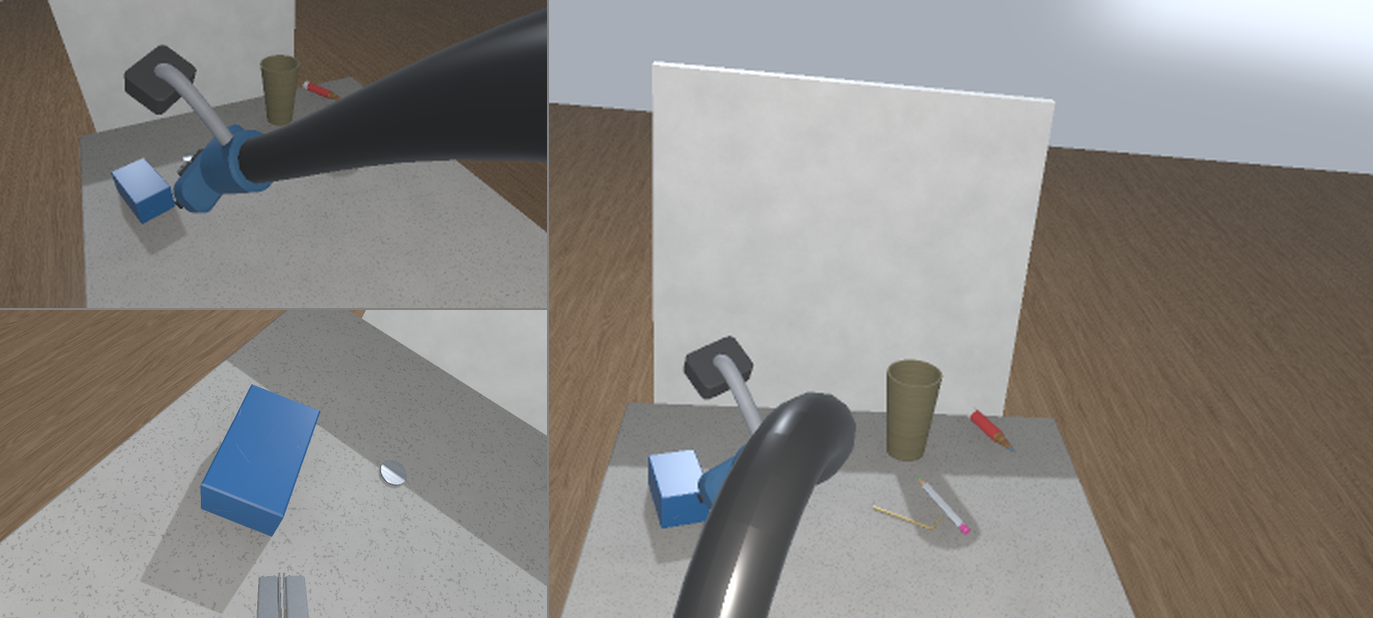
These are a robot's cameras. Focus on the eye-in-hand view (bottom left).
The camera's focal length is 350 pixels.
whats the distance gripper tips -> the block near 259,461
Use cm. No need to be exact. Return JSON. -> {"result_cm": 10}
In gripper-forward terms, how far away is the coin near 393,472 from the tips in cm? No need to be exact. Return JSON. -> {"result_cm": 15}
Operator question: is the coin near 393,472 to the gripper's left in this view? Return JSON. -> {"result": false}
